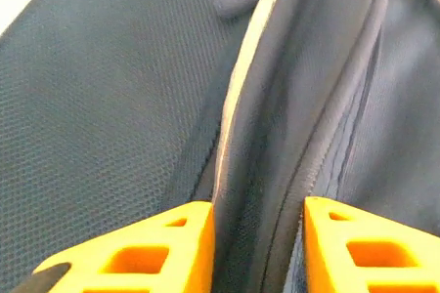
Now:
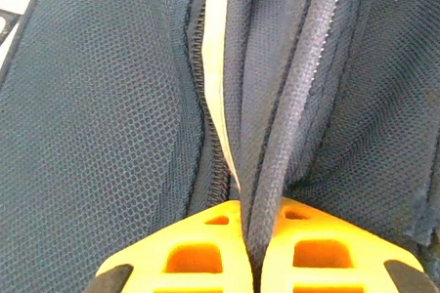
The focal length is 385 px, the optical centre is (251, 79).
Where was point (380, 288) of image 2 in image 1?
on the gripper
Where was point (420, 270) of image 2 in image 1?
on the gripper
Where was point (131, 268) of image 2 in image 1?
on the gripper
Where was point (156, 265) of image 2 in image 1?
on the gripper
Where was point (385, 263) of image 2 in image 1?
on the gripper
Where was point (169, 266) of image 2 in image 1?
on the gripper
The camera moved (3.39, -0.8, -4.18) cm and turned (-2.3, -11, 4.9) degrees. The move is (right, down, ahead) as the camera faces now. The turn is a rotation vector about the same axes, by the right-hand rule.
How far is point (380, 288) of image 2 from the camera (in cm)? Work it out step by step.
Same point in image 1: it moves with the camera, so can't triangulate
Depth ≈ 5.6 cm
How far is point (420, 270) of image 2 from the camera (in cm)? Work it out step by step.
Same point in image 1: it moves with the camera, so can't triangulate
Depth ≈ 6.0 cm
